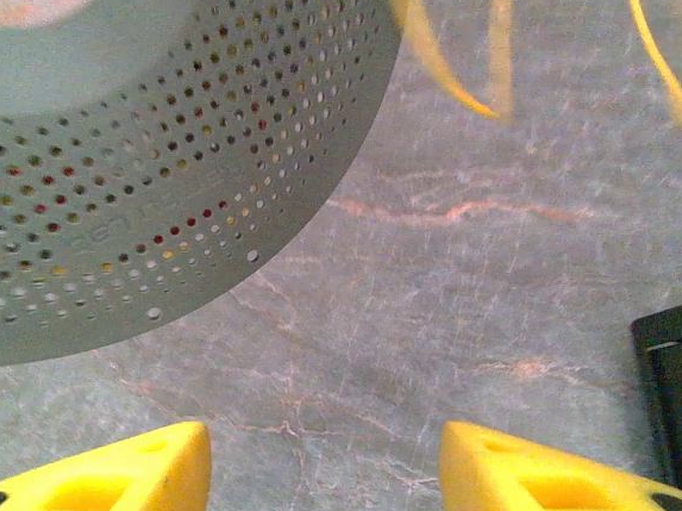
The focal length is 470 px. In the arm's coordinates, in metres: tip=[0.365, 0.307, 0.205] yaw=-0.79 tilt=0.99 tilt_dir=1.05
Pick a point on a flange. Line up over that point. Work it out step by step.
Flange: pixel (142, 164)
Where the gripper would land: (456, 486)
Gap right in the picture ≈ -0.027 m
Gap up in the picture ≈ 0.052 m
Picture right, in the arm's axes = (cos(yaw), sin(yaw)) = (cos(-0.79), sin(-0.79)) = (0.704, -0.710)
Picture up, in the arm's axes = (-sin(yaw), cos(yaw)) = (0.710, 0.704)
Move = gap right * picture right + gap up * picture up = -0.027 * (0.704, -0.710) + 0.052 * (0.710, 0.704) = (0.018, 0.056) m
Goal = tip + move = (0.365, 0.307) + (0.018, 0.056) = (0.383, 0.363) m
Length of the move = sqrt(0.018^2 + 0.056^2) = 0.059 m
Lined up before the move (within 0.02 m)? 0.059 >= 0.02, so no
